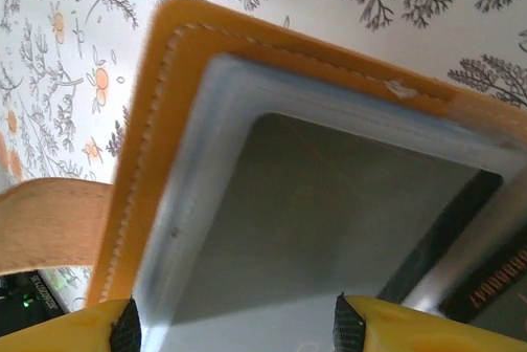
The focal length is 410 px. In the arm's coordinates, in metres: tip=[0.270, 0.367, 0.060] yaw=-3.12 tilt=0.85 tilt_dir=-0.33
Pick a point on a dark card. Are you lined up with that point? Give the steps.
Dark card: pixel (523, 276)
Going straight down, the gripper lands at: (241, 314)
Gap right in the image ≈ 0.046 m
Gap up in the image ≈ 0.013 m
Image right, in the arm's axes = (cos(yaw), sin(yaw)) = (cos(-3.12), sin(-3.12)) = (-1.000, -0.022)
Image up, in the arm's axes = (-sin(yaw), cos(yaw)) = (0.022, -1.000)
Move = gap right * image right + gap up * image up = 0.046 * (-1.000, -0.022) + 0.013 * (0.022, -1.000) = (-0.046, -0.014) m
Goal = tip + move = (0.270, 0.367) + (-0.046, -0.014) = (0.224, 0.353) m
Length of the move = sqrt((-0.046)^2 + (-0.014)^2) = 0.048 m
Lined up (within 0.02 m)? 0.048 >= 0.02, so no
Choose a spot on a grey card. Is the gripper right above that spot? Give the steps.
Grey card: pixel (293, 234)
Going straight down, the gripper lands at: (241, 314)
Gap right in the image ≈ 0.012 m
Gap up in the image ≈ 0.022 m
Image right, in the arm's axes = (cos(yaw), sin(yaw)) = (cos(-3.12), sin(-3.12)) = (-1.000, -0.022)
Image up, in the arm's axes = (-sin(yaw), cos(yaw)) = (0.022, -1.000)
Move = gap right * image right + gap up * image up = 0.012 * (-1.000, -0.022) + 0.022 * (0.022, -1.000) = (-0.012, -0.022) m
Goal = tip + move = (0.270, 0.367) + (-0.012, -0.022) = (0.258, 0.345) m
Length of the move = sqrt((-0.012)^2 + (-0.022)^2) = 0.025 m
Lined up (within 0.02 m)? 0.025 >= 0.02, so no
